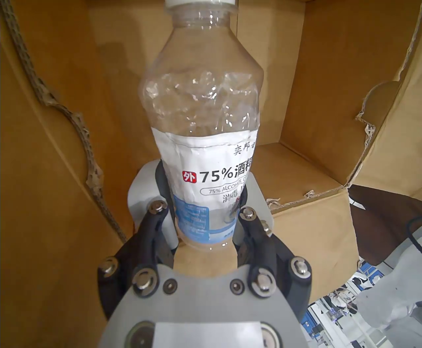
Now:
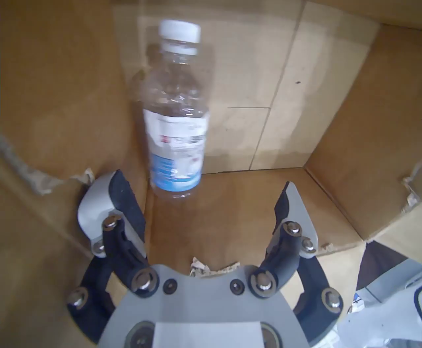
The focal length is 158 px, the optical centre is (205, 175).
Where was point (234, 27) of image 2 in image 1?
hidden
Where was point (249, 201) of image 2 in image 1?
hidden
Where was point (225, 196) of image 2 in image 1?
hidden
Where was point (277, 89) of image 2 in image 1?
hidden
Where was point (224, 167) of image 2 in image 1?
hidden
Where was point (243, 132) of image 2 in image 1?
hidden
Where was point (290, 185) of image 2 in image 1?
moved
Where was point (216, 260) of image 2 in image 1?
hidden
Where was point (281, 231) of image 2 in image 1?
on the gripper
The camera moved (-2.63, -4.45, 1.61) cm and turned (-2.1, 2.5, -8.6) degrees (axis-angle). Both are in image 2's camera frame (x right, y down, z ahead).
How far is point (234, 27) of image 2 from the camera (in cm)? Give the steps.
In image 1: hidden, so can't triangulate
Depth ~ 15.9 cm
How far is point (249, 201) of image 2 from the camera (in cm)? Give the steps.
In image 1: hidden, so can't triangulate
Depth ~ 23.1 cm
